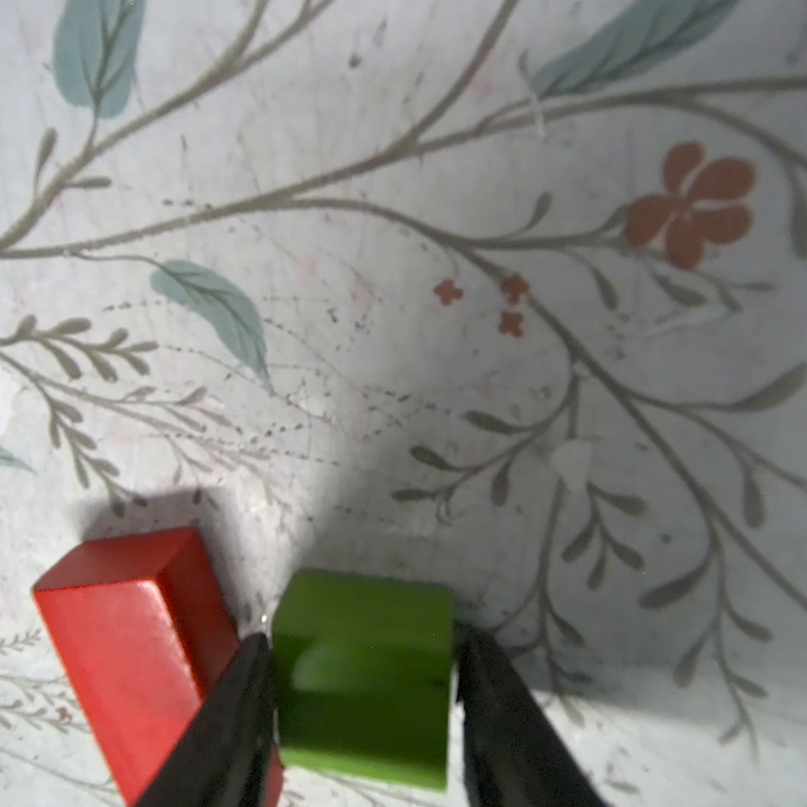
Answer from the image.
The true width of the small green cube at 359,631 is 3 centimeters.
